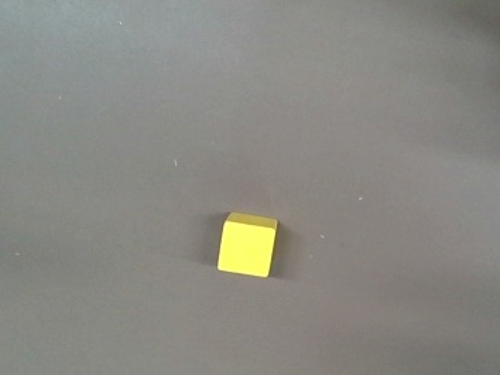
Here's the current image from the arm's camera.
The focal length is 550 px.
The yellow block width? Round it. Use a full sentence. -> Edge to edge, the yellow block spans 5 cm.
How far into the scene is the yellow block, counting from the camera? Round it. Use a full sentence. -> The camera's distance to the yellow block comes out to 53 cm.
